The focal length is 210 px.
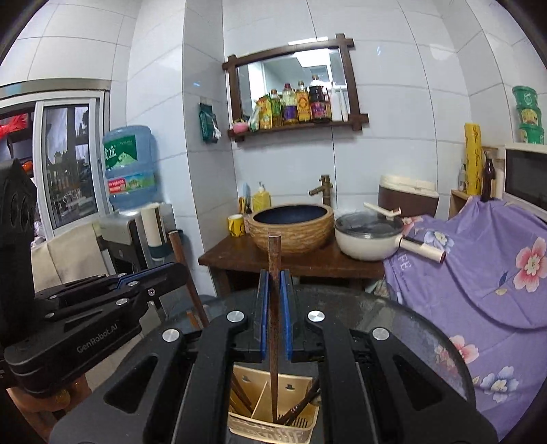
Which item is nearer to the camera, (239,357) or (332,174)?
(239,357)

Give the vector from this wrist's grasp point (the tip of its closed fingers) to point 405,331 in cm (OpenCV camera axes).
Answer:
(31.6, 23.0, 24.8)

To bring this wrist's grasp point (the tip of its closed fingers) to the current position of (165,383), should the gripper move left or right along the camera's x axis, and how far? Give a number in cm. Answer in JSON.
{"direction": "left", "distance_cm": 3.4}

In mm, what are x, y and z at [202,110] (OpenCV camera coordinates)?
(-349, -544, 898)

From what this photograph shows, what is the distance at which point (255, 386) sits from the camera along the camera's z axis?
22.1 centimetres

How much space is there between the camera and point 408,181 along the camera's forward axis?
2.540 feet

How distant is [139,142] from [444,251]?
1.269 metres

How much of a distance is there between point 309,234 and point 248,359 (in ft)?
2.432

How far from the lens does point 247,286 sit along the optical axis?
1060mm

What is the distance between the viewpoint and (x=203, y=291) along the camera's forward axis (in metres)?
1.083

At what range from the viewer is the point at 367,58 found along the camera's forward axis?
2.626 feet

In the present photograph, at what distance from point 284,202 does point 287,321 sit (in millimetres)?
1141

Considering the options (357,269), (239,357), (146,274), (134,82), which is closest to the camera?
(239,357)

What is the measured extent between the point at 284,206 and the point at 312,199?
6.77 inches

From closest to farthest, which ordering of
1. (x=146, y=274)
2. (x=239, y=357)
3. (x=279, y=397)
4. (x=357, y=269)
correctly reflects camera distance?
(x=239, y=357) < (x=146, y=274) < (x=279, y=397) < (x=357, y=269)

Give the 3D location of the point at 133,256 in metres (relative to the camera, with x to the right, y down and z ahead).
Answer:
(-0.621, 0.160, 0.777)

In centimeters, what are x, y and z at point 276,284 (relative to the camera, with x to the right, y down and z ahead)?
(0.2, 3.8, 12.2)

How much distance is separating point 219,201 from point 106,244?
686 mm

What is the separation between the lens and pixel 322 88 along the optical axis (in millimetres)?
856

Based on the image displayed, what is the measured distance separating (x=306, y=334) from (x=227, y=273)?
911mm

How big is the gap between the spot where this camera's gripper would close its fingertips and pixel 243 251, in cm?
84.3

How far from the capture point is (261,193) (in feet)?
3.845

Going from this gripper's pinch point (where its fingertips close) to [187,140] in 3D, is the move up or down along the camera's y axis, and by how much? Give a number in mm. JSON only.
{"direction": "up", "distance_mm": 402}

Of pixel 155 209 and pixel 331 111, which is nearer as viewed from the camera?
pixel 155 209

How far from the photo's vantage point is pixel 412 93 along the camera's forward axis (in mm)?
782

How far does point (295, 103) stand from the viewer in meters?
0.947

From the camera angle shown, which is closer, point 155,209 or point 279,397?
point 279,397
